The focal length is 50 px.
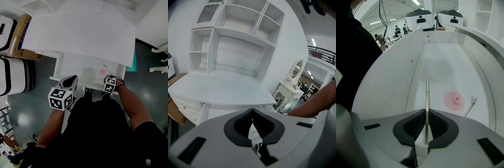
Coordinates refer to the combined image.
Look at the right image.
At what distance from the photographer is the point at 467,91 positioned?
11.1 centimetres

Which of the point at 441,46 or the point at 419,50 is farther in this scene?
the point at 441,46

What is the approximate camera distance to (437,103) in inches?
4.75

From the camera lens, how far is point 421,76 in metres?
0.171

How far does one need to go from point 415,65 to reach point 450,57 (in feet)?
0.518

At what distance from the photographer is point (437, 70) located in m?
0.169

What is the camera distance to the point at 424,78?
0.539ft

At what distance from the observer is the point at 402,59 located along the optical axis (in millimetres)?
115

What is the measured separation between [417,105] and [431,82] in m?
0.075

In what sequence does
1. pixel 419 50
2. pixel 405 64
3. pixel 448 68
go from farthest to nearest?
pixel 419 50
pixel 448 68
pixel 405 64

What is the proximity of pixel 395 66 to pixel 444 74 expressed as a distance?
14.3 cm

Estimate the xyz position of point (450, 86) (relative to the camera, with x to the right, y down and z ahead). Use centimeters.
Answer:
(8.8, 0.6, 13.2)

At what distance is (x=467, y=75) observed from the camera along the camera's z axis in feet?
0.433

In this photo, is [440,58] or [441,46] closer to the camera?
[440,58]

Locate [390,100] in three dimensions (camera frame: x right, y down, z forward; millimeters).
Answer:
(-54, 30, 88)

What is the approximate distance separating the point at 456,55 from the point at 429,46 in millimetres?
171

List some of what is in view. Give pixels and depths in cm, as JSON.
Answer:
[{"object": "pink disc", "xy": [454, 100], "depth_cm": 10.3}, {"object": "open drawer", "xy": [393, 84], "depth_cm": 9.6}, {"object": "thin pale stick", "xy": [427, 93], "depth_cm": 13.9}]

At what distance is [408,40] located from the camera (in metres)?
0.126
